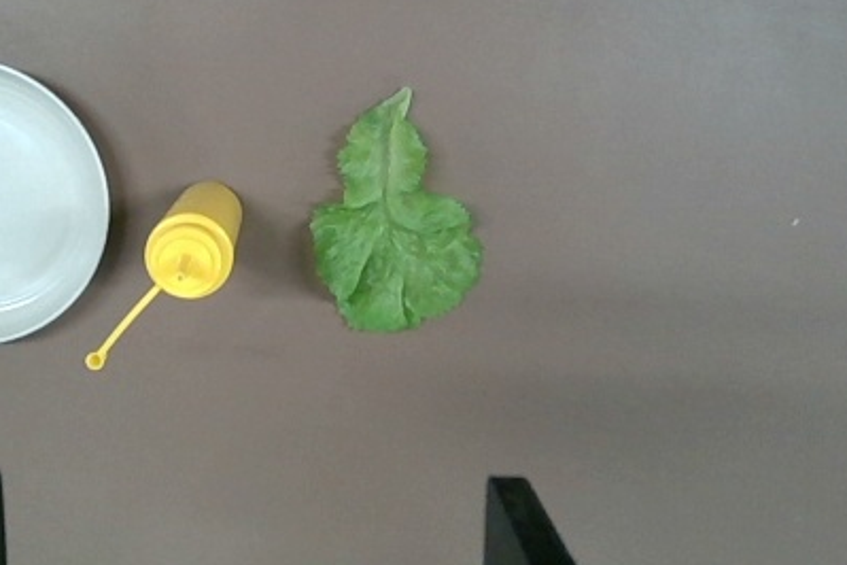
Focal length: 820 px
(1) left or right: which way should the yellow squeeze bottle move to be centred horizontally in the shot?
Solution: right
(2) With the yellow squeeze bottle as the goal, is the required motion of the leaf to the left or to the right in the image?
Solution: left
